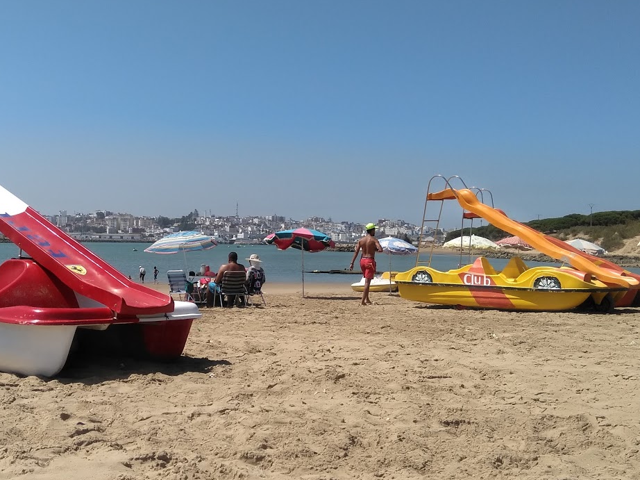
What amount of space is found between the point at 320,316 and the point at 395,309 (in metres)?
2.29

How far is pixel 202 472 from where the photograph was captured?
3.95 metres

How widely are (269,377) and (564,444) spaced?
268 cm

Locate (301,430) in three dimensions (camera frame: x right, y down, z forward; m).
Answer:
(-0.14, 1.32, 4.81)

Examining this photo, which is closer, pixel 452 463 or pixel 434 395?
pixel 452 463

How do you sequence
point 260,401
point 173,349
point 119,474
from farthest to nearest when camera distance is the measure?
point 173,349 > point 260,401 > point 119,474

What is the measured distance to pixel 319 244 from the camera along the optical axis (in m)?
19.6

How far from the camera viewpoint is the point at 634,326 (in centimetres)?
1170

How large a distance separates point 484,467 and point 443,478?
344mm

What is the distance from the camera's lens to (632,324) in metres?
12.1

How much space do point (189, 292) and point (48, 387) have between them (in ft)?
30.2

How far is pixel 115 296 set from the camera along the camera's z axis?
6.16 metres

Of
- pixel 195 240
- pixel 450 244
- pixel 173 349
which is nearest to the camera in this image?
pixel 173 349

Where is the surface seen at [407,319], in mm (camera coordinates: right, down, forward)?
(1486, 1386, 12329)

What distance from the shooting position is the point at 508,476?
4.22 m

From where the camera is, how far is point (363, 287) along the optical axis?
18.0 meters

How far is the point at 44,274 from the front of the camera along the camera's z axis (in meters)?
6.29

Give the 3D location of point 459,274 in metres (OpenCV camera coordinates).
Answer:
(2.85, 0.72, 14.73)

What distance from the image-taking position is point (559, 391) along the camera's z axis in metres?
6.29

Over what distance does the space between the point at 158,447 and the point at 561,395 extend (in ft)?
11.6

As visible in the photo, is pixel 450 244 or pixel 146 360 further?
pixel 450 244

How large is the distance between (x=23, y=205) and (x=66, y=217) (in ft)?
53.2
